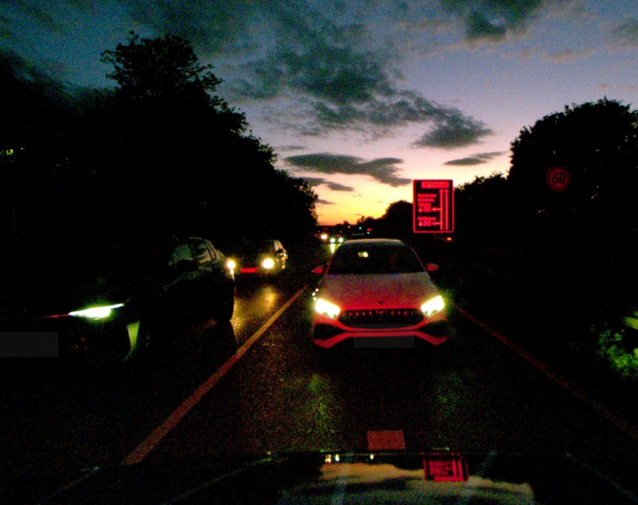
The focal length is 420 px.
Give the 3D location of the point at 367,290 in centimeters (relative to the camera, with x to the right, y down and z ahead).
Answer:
(67, 51, 576)

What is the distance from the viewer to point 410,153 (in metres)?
25.3

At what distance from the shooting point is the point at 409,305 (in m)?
5.21

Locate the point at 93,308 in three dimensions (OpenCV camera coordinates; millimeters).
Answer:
(-2386, 593, 4742)

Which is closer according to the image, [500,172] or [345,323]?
[345,323]

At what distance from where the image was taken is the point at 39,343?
434 cm

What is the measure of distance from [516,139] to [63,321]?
137 feet

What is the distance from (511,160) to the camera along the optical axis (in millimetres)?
40192

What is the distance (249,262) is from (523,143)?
33.0m

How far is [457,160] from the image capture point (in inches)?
986

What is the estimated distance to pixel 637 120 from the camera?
29.0 m

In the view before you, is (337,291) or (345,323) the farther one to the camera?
(337,291)

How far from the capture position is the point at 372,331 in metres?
5.16

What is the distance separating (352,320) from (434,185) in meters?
22.2

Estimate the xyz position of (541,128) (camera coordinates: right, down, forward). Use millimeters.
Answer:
(19827, -11015, 35901)

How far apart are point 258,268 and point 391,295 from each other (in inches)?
375

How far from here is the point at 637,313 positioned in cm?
476

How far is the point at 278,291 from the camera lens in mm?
12986

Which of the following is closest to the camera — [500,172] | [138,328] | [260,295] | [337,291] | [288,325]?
[138,328]

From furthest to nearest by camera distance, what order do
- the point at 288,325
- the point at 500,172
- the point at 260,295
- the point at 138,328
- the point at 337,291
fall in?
the point at 500,172 > the point at 260,295 > the point at 288,325 > the point at 337,291 > the point at 138,328

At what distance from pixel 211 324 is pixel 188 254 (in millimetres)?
1213

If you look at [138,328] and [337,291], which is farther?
[337,291]

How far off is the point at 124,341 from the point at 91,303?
649 millimetres
